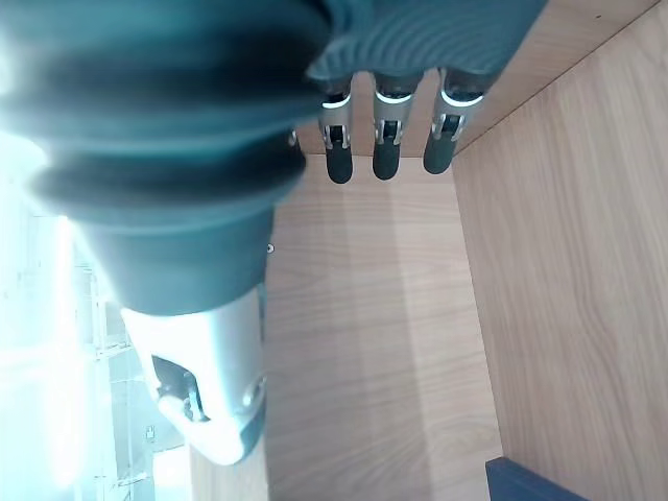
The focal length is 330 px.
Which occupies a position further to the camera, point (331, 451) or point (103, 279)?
point (331, 451)

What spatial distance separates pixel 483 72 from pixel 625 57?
33.2 cm

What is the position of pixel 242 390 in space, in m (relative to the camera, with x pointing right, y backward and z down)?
(-0.024, -0.107, 0.040)

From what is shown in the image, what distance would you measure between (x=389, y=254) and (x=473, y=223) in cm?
13.9

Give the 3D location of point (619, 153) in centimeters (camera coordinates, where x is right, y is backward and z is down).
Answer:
(27.0, -29.4, -10.1)

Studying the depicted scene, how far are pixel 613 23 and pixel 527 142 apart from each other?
131 mm

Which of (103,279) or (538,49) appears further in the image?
(538,49)

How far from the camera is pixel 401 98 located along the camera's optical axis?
142mm

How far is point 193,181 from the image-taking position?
0.201 feet

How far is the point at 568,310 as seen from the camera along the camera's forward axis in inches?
13.66

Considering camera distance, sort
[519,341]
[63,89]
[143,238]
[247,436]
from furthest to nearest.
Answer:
[519,341] → [247,436] → [143,238] → [63,89]

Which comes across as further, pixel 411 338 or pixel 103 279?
pixel 411 338

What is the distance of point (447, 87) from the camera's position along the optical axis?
12.5 centimetres

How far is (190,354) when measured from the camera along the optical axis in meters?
0.09

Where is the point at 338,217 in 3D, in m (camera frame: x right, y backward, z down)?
(0.027, -0.436, -0.065)

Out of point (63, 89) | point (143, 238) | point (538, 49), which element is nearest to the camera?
point (63, 89)

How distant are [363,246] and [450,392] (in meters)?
0.22

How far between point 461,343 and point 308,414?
0.24m

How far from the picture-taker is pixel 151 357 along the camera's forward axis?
0.315 feet

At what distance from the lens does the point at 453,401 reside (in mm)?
432

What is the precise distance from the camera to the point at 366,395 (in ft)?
1.29

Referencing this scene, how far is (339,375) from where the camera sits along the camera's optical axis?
0.39 metres

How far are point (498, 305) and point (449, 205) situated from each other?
0.17m
